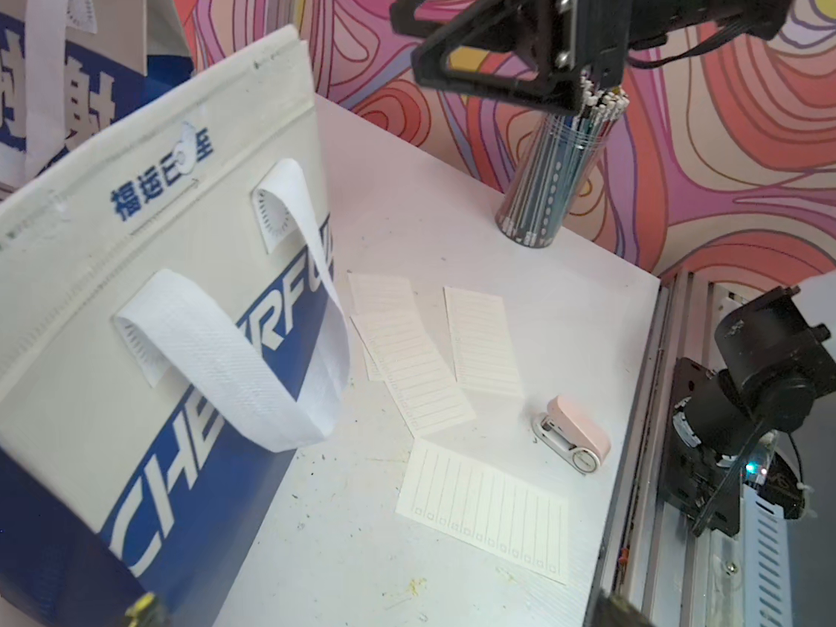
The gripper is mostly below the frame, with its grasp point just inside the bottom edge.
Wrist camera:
(1) Sideways and up-down adjustment to point the claw at the bag lettered CHEERFUL? [centimetres]
Solution: 8.4 to the left, 0.7 up
(2) How far would my fingertips travel in a straight line to get to the small pink stapler? [centimetres] Digits only.
Solution: 38.7
